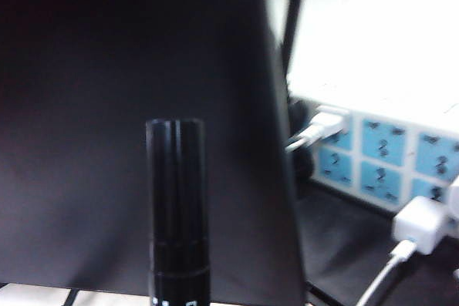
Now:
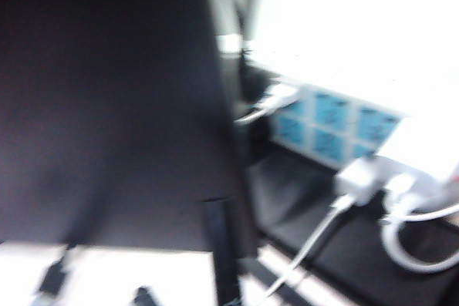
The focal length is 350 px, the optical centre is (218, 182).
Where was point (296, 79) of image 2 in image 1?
[338, 105]
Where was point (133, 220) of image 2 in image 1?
[148, 255]
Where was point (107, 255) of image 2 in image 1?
[120, 303]
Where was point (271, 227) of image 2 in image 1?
[314, 279]
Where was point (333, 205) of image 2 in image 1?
[392, 252]
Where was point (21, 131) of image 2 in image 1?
[23, 138]
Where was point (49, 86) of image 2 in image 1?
[54, 76]
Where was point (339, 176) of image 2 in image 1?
[397, 217]
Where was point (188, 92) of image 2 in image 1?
[220, 75]
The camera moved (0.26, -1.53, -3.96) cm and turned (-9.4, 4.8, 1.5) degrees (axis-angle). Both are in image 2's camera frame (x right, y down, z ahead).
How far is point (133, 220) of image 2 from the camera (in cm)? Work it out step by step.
Same point in image 1: (148, 255)
Lens distortion: small
With the camera's turn undone = (148, 255) rotated by (9.4, -4.8, -1.5) degrees = (120, 200)
Parallax in y = 200 - 220 = -20 px
Pixels from centre = 200 - 182 = 18 px
Depth = (focal length * move down - pixels from centre * move ahead) / parallax = (350 * (-1.53) - 18 * (-3.96)) / (-20) = (-535.5 - (-71.28)) / (-20) = -464.22 / (-20) = 23.2 cm
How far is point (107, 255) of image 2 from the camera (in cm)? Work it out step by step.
Same point in image 1: (120, 303)
Lens distortion: small
With the camera's turn undone = (120, 303) rotated by (9.4, -4.8, -1.5) degrees = (95, 247)
Parallax in x = 95 - 107 = -12 px
Pixels from centre = 95 - 218 = -123 px
Depth = (focal length * move right - pixels from centre * move ahead) / parallax = (350 * 0.26 - (-123) * (-3.96)) / (-12) = (91 - 487.08) / (-12) = -396.08 / (-12) = 33.0 cm
